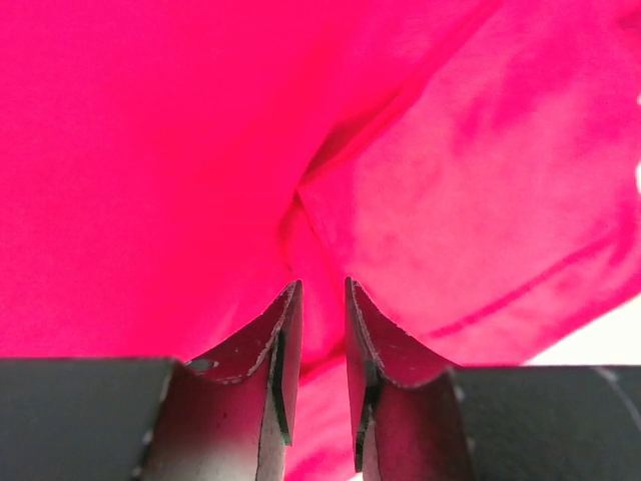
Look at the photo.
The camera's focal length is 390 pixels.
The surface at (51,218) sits 5.3 inches from the camera.
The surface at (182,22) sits 5.3 inches from the camera.
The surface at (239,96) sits 5.8 inches from the camera.
